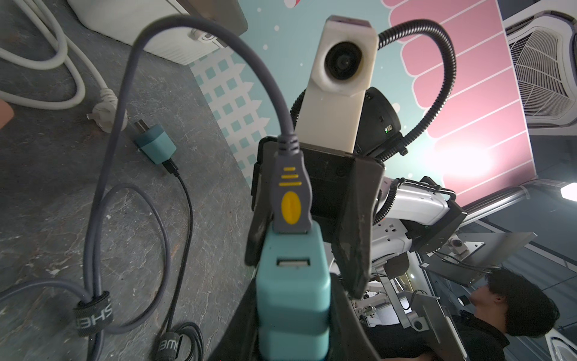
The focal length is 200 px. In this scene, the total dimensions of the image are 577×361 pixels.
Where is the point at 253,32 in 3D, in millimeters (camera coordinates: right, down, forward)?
(-120, -427, 646)

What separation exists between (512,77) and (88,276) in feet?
3.454

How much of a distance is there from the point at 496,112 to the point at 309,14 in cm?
67.2

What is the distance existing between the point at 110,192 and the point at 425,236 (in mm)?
489

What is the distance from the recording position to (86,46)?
0.281 metres

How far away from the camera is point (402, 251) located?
1.354 feet

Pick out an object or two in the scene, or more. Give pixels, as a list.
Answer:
- black band (92, 316)
- grey cable (208, 27)
- thin black cable (191, 219)
- teal blocky plastic charger (293, 281)

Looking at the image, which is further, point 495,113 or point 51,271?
point 495,113

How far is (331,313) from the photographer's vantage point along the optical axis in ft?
0.249

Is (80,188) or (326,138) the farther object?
(80,188)

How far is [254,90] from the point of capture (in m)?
0.676

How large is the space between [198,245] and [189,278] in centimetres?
5.4

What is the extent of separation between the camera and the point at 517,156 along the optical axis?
0.680m

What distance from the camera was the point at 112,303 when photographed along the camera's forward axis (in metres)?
0.187

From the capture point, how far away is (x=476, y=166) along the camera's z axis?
27.18 inches

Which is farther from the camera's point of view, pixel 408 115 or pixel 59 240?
pixel 408 115

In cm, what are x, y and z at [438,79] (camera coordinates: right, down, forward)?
(46.9, -28.6, 64.2)

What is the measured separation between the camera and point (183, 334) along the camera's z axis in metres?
0.228
